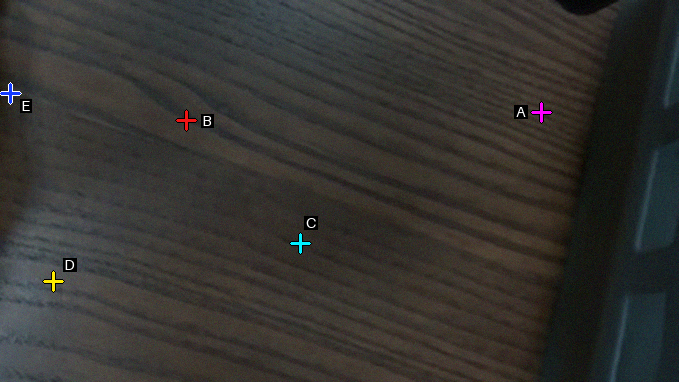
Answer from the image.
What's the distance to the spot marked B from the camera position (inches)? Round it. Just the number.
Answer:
7
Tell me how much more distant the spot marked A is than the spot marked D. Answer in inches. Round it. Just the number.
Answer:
2
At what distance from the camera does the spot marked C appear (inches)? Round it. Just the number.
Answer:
7
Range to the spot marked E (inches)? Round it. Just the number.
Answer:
6
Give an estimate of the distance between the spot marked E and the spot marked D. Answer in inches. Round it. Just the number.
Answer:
2
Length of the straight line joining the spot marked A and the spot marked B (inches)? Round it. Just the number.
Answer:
4
